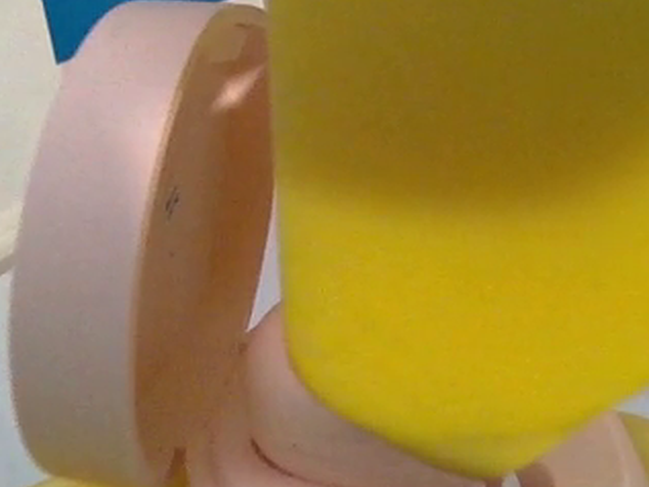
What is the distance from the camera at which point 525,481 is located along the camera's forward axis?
0.066 m

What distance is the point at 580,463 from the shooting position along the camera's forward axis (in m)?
0.066

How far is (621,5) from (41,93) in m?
0.658

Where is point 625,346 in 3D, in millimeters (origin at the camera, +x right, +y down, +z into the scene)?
(15, 5, 39)

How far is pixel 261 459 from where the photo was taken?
2.53 inches

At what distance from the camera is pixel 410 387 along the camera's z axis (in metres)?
0.047

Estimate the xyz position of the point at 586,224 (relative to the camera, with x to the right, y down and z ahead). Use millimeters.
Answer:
(12, -1, 35)

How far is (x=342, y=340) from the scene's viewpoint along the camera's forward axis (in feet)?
0.152

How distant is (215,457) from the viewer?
2.53 inches

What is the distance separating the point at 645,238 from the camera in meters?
0.035

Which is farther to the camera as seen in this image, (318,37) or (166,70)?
(166,70)

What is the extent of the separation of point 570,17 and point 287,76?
13mm

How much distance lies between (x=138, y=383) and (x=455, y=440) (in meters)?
0.023

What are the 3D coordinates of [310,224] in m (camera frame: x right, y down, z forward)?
(-0.001, -0.001, 0.042)

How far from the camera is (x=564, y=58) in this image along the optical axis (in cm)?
3.1

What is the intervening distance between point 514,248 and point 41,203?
30mm

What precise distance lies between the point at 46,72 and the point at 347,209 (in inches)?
25.34

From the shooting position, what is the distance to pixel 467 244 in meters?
0.039

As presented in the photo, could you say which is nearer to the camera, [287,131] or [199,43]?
[287,131]
